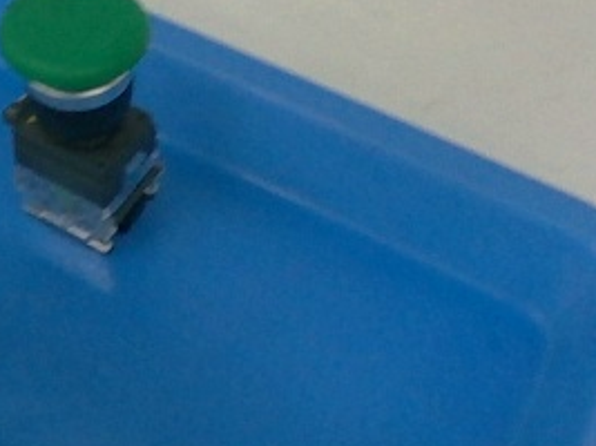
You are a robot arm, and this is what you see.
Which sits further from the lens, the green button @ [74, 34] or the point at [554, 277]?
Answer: The point at [554, 277].
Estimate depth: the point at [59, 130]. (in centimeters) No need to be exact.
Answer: 23 centimeters.
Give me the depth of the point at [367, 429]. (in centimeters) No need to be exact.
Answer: 25 centimeters.
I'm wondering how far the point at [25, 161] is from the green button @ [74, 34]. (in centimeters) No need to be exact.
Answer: 5 centimeters.
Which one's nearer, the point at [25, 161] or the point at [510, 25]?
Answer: The point at [25, 161].
